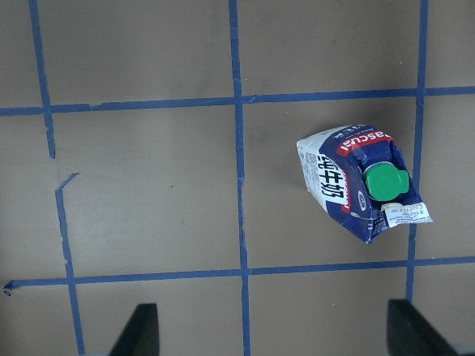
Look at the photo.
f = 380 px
Prompt: In tool terms, how much left/right and up/down until the tool tip points at the green cap at (x=387, y=182)?
Response: 10.8cm right and 3.3cm up

Prompt: Does the TCP fall short of the green cap at (x=387, y=182) after 7cm along its heading?
Response: yes

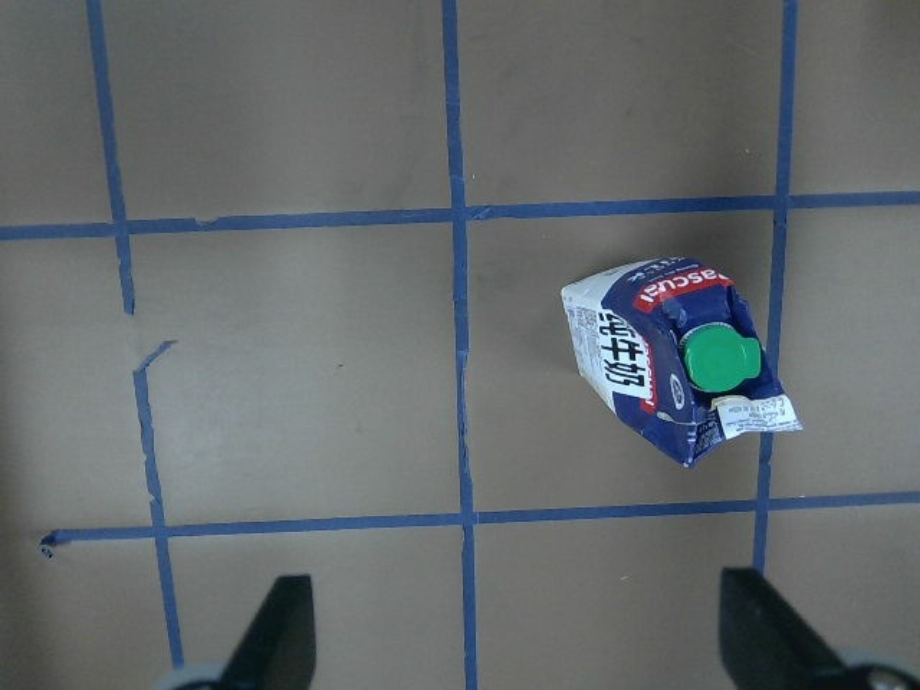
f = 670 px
Prompt: In tool terms, how much left/right and up/down until the tool tip points at the green cap at (x=720, y=358)?
Response: 10.8cm right and 3.4cm up

Prompt: Does the TCP fall short of the green cap at (x=720, y=358) after 40cm along its heading?
Response: no

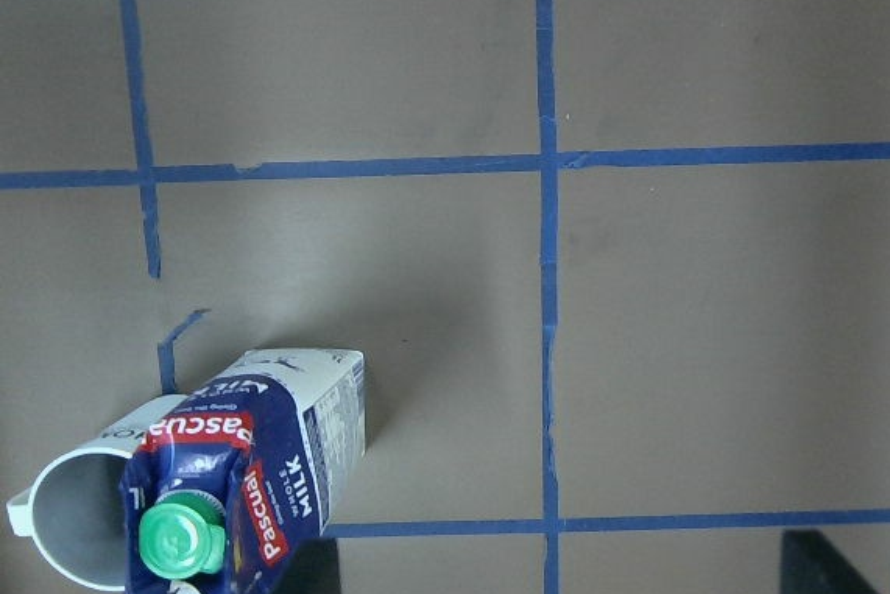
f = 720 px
Prompt: Does the TCP fall short of the green cap at (x=181, y=533) after 19cm along its heading?
Response: no

